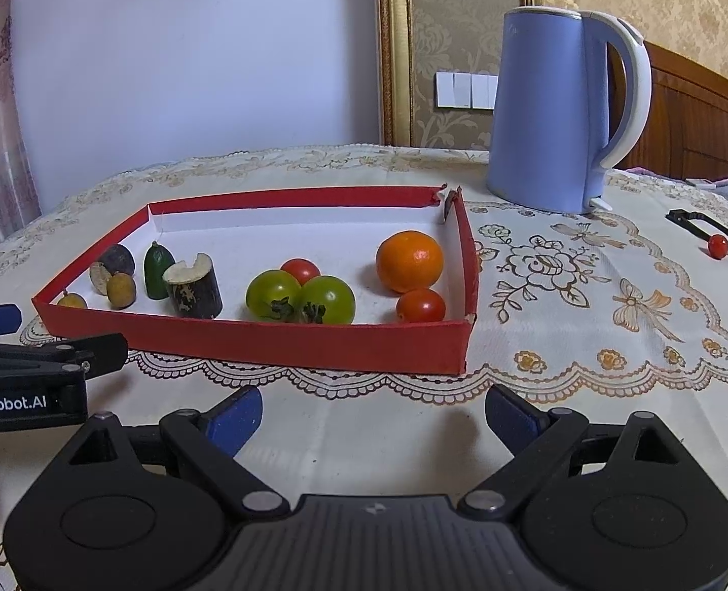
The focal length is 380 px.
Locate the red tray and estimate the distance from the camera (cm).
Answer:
[257, 348], 18.5 cm

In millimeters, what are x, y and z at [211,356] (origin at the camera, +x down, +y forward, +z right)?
(33, 195, -84)

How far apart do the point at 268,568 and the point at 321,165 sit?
539 mm

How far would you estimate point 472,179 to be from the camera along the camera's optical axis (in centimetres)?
45.6

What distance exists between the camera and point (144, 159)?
915 mm

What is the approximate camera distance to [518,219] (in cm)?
34.5

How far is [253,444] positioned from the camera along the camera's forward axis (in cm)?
15.4

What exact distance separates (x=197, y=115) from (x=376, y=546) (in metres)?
1.072

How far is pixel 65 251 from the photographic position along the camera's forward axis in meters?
0.364

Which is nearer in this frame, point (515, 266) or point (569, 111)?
point (515, 266)

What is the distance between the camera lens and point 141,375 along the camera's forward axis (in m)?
0.191

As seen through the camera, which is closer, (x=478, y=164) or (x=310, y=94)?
(x=478, y=164)

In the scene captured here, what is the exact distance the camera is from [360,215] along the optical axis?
330 millimetres

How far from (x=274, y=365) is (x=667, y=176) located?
45.61 inches

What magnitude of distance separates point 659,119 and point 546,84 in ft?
2.677

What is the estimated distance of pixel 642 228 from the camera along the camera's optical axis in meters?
0.333

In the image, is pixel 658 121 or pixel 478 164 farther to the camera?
pixel 658 121

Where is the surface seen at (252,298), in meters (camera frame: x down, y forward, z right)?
(0.002, 0.208, -0.063)
